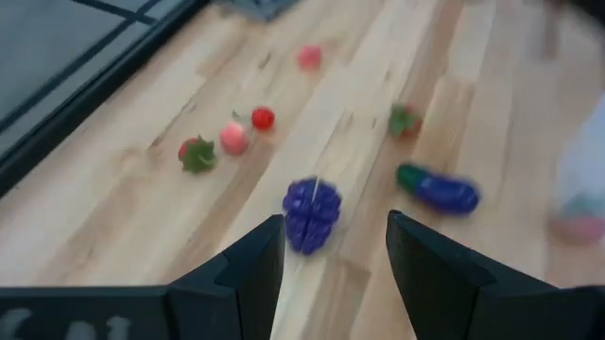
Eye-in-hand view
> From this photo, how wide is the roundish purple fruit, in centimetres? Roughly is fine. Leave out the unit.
4
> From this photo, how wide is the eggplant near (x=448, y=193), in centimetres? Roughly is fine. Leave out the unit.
3
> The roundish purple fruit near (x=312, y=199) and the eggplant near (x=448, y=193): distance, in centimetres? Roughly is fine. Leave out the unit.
12
